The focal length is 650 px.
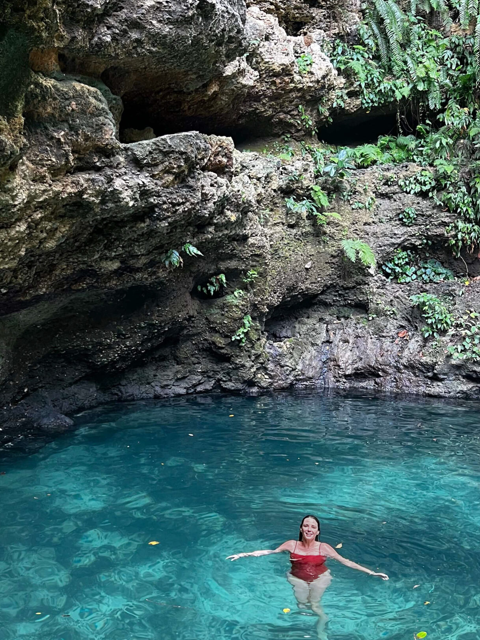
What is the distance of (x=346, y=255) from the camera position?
13.4 meters

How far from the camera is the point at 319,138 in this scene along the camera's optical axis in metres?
15.5

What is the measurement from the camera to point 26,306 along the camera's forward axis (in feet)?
32.0

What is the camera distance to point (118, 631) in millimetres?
5393

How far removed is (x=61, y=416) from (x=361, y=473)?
16.9 feet

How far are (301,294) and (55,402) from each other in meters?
5.52

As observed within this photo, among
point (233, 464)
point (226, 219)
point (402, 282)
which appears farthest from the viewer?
point (402, 282)

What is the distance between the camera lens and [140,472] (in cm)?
896

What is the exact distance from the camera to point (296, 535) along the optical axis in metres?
7.15

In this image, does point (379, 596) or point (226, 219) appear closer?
point (379, 596)

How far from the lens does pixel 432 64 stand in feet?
47.6

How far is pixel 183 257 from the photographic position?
37.3 feet

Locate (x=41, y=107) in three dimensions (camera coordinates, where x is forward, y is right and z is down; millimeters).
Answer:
(7245, -2190, -2322)

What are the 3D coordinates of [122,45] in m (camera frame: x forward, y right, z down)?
(8.30, -1.46, -3.38)

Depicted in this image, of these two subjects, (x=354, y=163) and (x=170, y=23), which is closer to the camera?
(x=170, y=23)

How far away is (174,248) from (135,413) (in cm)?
311

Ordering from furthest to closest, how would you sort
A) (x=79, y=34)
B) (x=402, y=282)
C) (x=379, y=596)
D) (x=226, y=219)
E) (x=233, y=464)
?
(x=402, y=282)
(x=226, y=219)
(x=233, y=464)
(x=79, y=34)
(x=379, y=596)

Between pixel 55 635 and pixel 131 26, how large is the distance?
6.91m

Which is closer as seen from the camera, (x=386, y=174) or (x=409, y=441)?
(x=409, y=441)

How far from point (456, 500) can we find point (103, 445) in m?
5.16

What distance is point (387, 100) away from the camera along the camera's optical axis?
47.6 ft

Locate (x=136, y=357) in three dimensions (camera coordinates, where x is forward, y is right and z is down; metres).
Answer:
(12.24, -1.96, 0.71)

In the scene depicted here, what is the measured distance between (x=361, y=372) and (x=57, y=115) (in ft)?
27.1
